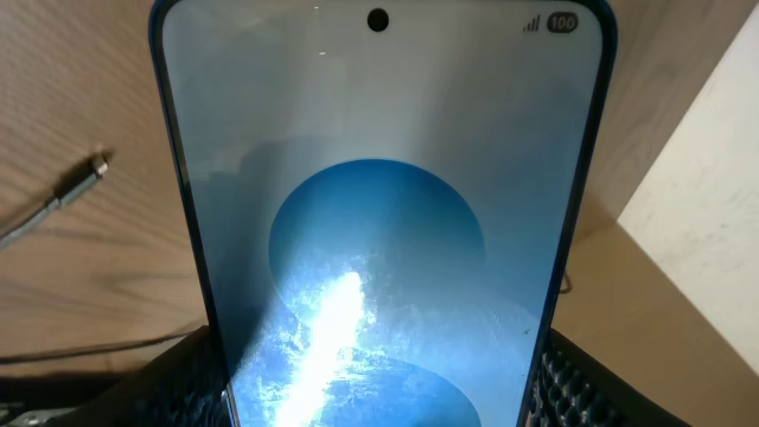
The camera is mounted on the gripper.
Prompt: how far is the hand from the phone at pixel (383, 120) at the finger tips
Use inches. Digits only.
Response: 2.3

